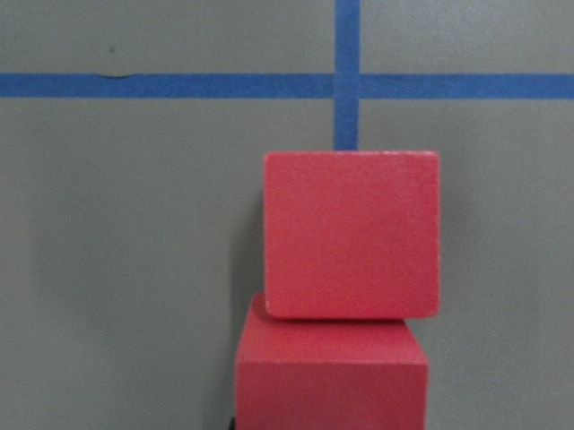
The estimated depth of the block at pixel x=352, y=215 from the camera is 122 millimeters.
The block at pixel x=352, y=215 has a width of 51 millimeters.
